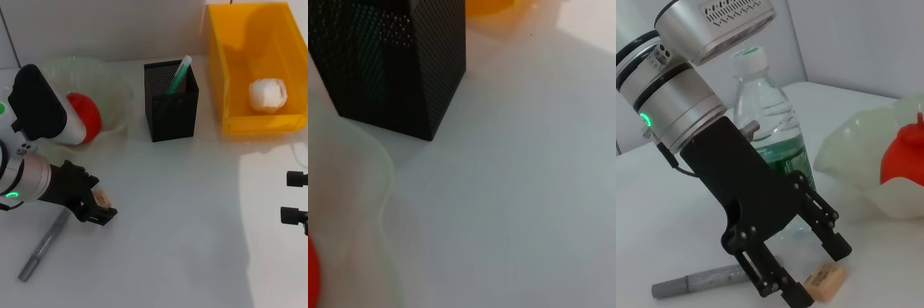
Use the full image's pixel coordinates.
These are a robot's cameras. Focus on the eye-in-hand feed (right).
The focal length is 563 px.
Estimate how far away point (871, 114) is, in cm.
62.2
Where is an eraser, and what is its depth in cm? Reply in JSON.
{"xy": [824, 283], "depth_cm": 43.3}
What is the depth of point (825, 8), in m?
0.909
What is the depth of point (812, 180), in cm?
53.0
